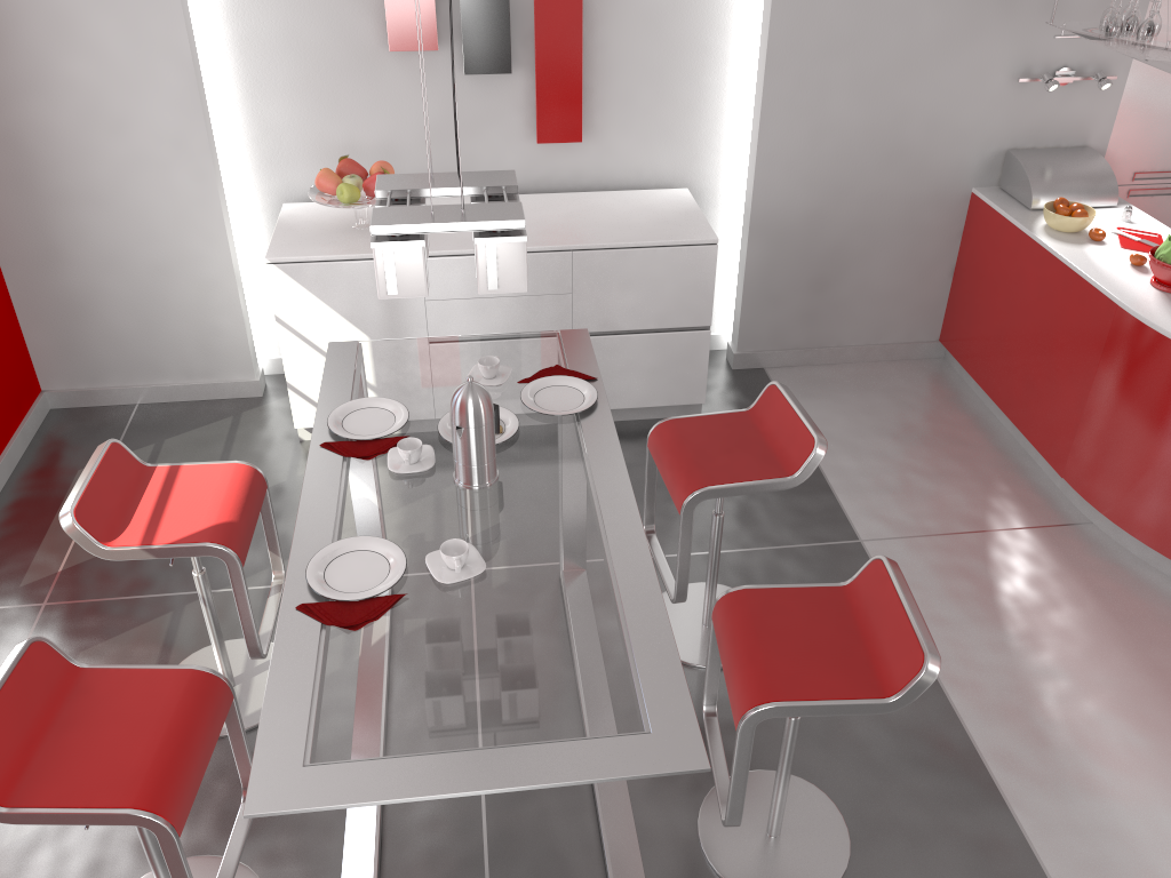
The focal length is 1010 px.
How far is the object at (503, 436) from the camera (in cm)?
269.0
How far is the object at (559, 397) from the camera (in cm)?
282.2
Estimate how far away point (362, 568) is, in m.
2.199
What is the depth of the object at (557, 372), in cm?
293.8
